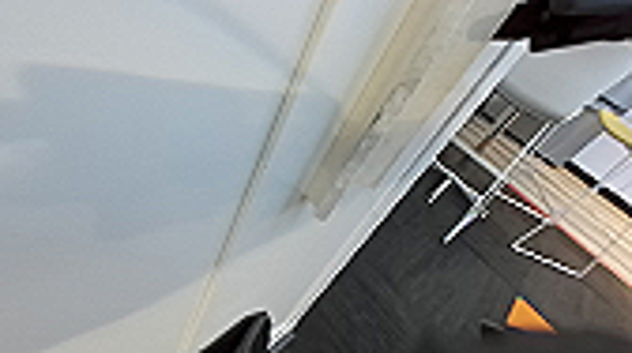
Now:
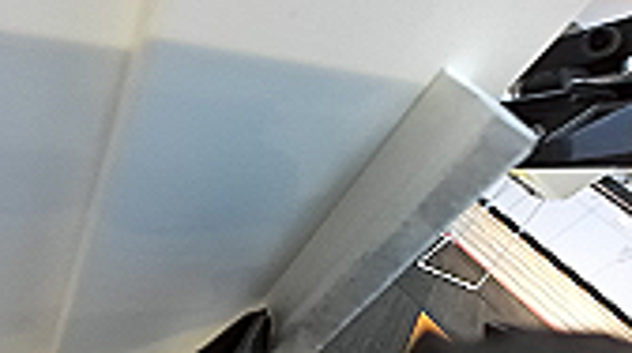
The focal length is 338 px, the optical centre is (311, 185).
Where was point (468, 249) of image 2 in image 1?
[572, 233]
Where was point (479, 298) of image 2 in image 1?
[585, 286]
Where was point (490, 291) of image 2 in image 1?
[599, 279]
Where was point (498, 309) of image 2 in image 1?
[608, 299]
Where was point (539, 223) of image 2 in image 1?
out of view
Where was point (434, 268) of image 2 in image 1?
[533, 252]
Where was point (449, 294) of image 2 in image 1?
[549, 280]
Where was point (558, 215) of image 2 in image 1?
out of view
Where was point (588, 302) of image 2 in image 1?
out of view
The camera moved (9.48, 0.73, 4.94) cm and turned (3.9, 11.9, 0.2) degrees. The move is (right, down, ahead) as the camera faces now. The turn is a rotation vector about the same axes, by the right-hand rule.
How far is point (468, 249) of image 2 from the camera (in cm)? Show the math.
Same point in image 1: (572, 233)
Lens distortion: small
Corrected for the turn = (572, 233) rotated by (-3.9, -11.9, -0.2) degrees = (476, 249)
Disparity in x = 476 - 468 = 8 px, too small to triangulate
Estimated depth: about 269.7 cm
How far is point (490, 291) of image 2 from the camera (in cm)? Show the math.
Same point in image 1: (599, 279)
Lens distortion: small
Corrected for the turn = (599, 279) rotated by (-3.9, -11.9, -0.2) degrees = (499, 289)
Disparity in x = 499 - 490 = 9 px, too small to triangulate
Estimated depth: about 238.8 cm
